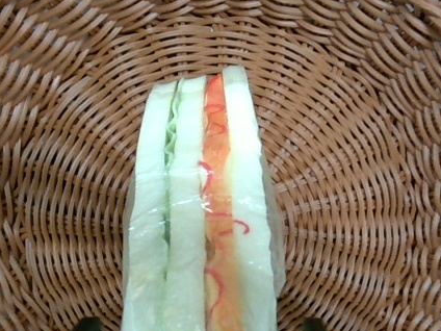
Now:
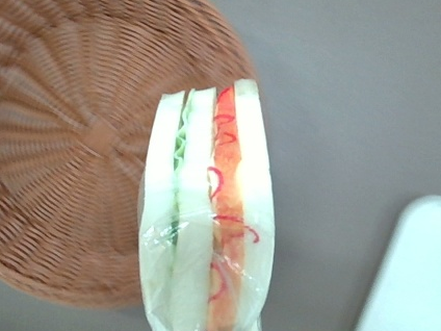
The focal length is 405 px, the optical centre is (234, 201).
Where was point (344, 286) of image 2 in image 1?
out of view
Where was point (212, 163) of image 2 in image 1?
moved
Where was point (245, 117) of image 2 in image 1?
moved
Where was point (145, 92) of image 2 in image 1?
[301, 158]
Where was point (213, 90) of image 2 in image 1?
moved
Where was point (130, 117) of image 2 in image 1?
hidden
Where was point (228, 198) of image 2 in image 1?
moved
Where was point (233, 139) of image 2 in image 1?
moved
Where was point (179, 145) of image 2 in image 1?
moved
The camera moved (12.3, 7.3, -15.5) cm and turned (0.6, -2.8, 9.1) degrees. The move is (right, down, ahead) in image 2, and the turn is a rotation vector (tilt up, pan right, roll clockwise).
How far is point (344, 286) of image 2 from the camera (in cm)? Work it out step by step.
In image 1: out of view, so can't triangulate
Depth ≈ 40.3 cm
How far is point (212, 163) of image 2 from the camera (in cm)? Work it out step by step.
In image 1: it moved, so can't triangulate
Depth ≈ 15.5 cm
